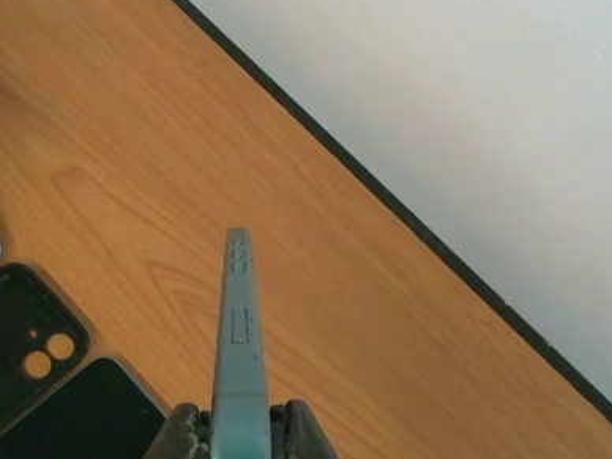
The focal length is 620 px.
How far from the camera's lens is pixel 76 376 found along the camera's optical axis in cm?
34.5

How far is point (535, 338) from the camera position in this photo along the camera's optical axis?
546 millimetres

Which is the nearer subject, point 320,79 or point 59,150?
point 59,150

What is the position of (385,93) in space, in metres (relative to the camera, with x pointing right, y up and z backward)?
(0.064, 0.111, -0.516)

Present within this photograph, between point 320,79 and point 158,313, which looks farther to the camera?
point 320,79

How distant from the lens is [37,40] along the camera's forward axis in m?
0.46

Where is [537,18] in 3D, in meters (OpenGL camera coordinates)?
(0.149, 0.138, -0.418)

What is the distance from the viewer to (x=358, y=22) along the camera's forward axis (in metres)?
0.49

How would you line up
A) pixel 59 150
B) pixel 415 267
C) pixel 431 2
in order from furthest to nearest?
pixel 415 267 → pixel 431 2 → pixel 59 150

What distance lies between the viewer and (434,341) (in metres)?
0.49

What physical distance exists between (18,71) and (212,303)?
22.9cm

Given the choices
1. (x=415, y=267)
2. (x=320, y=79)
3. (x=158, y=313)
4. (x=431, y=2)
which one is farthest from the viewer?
(x=320, y=79)

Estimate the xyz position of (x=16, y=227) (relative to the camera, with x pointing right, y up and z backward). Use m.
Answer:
(-0.187, 0.001, -0.380)

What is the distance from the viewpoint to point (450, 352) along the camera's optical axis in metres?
0.49

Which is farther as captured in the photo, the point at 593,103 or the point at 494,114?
the point at 494,114

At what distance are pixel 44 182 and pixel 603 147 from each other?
1.248ft

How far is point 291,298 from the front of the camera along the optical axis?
1.467 ft

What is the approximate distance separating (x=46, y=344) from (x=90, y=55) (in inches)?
9.58

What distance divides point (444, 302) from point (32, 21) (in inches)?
15.70

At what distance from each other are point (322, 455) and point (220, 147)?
0.43 metres

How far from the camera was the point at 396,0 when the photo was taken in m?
0.47

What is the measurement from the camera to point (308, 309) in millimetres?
449

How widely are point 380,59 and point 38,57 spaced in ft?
0.89
